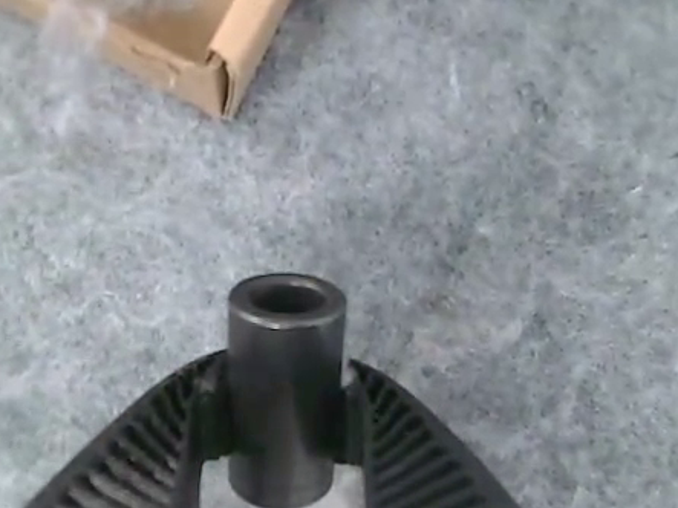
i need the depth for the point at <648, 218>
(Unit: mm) About 159 millimeters.
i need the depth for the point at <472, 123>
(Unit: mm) About 157 millimeters.
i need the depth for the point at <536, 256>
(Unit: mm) About 156 millimeters.
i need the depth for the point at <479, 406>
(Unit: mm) About 152 millimeters.
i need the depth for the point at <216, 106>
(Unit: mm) About 140 millimeters.
